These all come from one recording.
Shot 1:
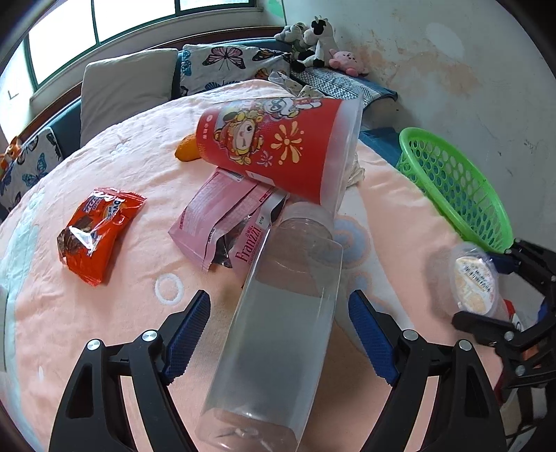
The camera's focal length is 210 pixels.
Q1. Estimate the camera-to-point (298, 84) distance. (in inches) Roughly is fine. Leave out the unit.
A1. 35

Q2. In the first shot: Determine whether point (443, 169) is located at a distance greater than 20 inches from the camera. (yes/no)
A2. No

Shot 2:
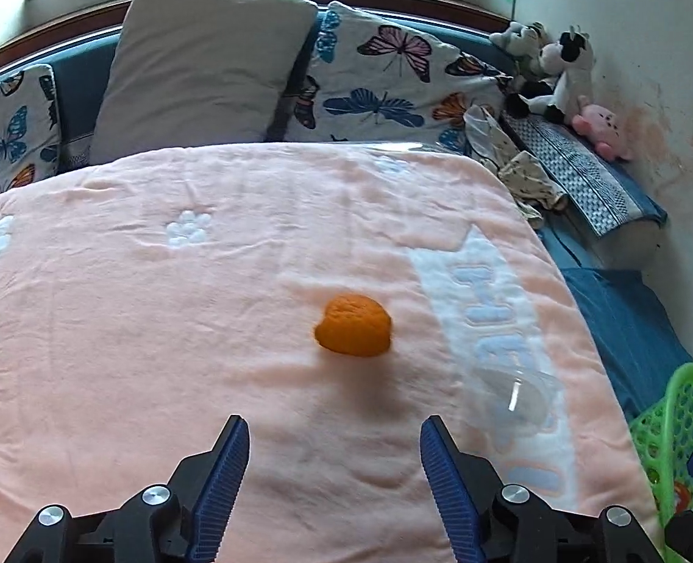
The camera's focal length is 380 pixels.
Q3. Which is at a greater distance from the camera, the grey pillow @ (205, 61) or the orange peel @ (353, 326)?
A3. grey pillow

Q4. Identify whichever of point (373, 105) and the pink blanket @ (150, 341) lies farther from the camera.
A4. point (373, 105)

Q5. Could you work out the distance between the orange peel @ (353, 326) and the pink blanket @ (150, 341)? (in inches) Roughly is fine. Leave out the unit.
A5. 5

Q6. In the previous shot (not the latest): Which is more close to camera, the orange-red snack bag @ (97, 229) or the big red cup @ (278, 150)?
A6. big red cup

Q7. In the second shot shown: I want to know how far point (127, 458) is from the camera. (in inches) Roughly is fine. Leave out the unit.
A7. 7

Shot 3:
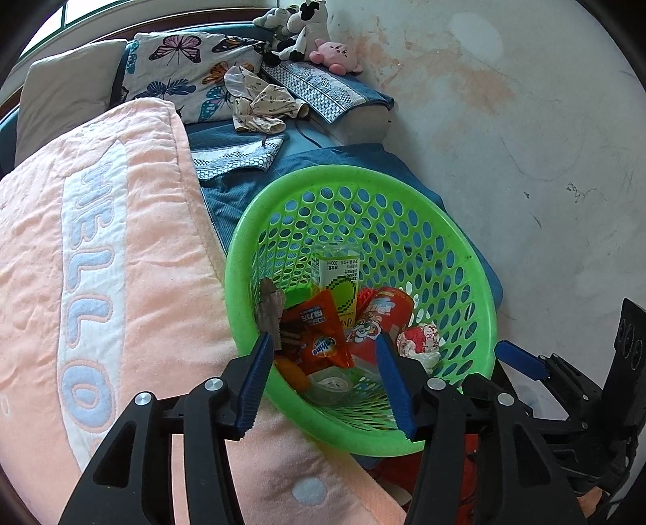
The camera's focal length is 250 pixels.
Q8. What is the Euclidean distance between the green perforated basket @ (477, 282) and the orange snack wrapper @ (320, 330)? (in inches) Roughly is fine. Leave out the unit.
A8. 7

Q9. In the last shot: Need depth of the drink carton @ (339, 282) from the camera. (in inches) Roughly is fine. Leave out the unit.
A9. 12

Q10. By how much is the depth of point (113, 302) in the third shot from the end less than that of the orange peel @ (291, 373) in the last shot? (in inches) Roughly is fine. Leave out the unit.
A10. 4

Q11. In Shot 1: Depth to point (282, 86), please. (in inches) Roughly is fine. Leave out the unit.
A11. 33

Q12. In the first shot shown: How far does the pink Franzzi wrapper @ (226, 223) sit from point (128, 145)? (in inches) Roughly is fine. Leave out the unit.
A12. 11

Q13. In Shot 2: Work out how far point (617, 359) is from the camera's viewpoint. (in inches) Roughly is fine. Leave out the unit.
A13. 25

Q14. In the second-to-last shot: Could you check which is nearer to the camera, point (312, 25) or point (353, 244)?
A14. point (353, 244)

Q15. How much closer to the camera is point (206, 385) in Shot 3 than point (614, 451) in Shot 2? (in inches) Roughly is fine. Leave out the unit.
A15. 5

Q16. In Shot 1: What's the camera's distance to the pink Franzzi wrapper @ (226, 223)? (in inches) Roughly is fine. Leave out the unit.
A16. 6

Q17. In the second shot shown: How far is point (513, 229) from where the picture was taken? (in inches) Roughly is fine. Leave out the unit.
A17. 14

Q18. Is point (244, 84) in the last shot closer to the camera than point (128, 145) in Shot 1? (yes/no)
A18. No

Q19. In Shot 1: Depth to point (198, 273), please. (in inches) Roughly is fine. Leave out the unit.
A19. 6

